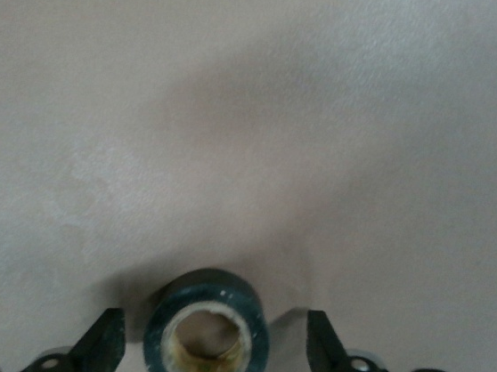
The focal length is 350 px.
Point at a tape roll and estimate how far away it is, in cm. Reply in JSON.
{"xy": [207, 365], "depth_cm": 14.8}
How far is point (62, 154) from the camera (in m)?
0.139
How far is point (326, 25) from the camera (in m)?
0.133
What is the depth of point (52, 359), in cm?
10.8
